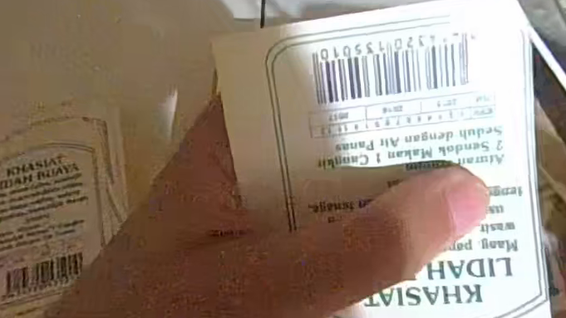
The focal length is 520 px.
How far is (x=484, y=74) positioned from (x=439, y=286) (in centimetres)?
4.9

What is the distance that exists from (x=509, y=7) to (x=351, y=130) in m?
0.04

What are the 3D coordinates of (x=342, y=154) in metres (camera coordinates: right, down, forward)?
(0.013, -0.001, 0.114)

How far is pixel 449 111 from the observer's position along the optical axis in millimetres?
111

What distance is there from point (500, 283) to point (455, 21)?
2.31 inches

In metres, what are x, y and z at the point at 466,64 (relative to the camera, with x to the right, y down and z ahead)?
(0.039, -0.020, 0.107)

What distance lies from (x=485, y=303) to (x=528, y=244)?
0.02m

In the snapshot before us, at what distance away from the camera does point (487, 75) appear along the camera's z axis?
108mm

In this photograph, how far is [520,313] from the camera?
11.6cm

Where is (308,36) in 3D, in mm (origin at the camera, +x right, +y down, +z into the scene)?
(5, -25, 104)

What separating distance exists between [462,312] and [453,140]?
0.04m

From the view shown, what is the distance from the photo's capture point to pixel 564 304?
0.510ft

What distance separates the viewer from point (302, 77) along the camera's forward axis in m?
0.11

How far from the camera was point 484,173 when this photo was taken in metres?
0.11

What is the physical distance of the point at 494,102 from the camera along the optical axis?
10.9cm

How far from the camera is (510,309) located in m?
0.12

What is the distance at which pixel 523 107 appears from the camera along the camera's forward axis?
0.358 feet

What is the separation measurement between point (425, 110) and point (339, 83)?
2.0 cm
